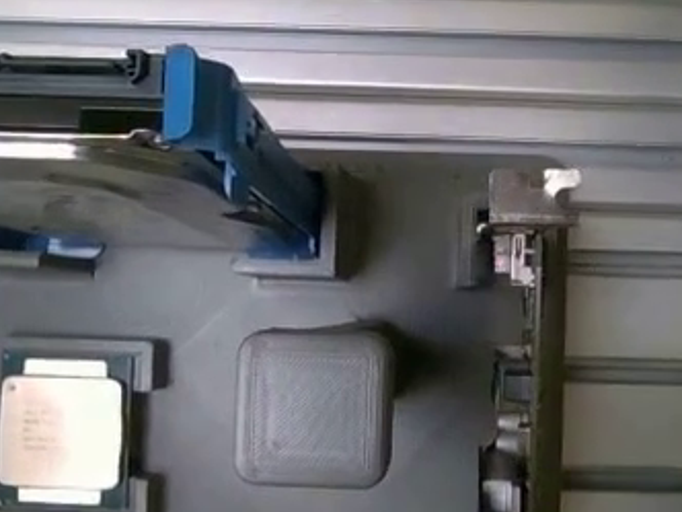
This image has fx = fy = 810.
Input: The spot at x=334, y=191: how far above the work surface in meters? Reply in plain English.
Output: Relative to the work surface, the height of the spot at x=334, y=191 is 0.046 metres.
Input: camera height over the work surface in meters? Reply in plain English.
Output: The lens's height over the work surface is 0.299 metres.
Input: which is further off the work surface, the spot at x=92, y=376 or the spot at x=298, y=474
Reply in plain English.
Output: Of the spot at x=92, y=376 and the spot at x=298, y=474, the spot at x=298, y=474 is higher.
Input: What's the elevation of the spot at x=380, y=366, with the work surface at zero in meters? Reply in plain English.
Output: Measured up from the work surface, the spot at x=380, y=366 is at 0.147 metres.
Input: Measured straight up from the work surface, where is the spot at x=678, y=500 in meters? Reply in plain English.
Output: Measured up from the work surface, the spot at x=678, y=500 is at 0.000 metres.
